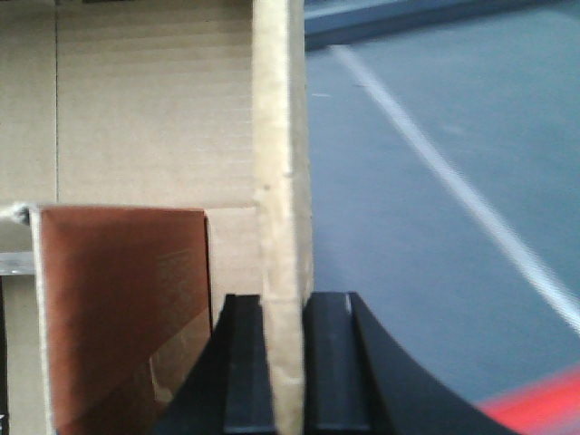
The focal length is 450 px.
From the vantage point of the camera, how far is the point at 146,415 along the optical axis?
16.9cm

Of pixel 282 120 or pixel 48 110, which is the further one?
pixel 48 110

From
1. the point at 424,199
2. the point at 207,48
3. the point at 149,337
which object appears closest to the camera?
the point at 149,337

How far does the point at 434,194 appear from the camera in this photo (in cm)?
70.5

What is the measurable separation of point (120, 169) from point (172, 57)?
0.08m

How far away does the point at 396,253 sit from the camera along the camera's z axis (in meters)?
0.62

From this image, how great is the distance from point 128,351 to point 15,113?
0.22 m

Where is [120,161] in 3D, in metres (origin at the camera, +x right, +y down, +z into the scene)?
(-0.107, -0.026, 0.284)

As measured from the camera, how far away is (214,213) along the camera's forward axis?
27.5 centimetres

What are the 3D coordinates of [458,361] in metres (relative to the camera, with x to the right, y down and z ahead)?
(0.192, 0.180, 0.516)

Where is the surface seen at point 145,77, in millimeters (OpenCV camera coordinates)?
(-91, -80, 285)

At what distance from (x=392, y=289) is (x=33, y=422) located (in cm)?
42.9

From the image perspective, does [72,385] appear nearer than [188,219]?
Yes

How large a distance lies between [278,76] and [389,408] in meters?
0.06

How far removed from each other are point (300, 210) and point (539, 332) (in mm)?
551

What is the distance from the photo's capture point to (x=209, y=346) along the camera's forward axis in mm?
91

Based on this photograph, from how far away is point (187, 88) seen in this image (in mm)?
284

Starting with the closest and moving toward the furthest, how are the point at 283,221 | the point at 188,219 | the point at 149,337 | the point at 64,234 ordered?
the point at 283,221 → the point at 64,234 → the point at 149,337 → the point at 188,219

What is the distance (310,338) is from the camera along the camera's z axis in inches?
3.49

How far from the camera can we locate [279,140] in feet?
0.27

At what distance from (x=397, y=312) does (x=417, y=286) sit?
50 millimetres

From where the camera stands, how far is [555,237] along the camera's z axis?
63.8 centimetres

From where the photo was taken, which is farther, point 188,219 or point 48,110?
point 48,110
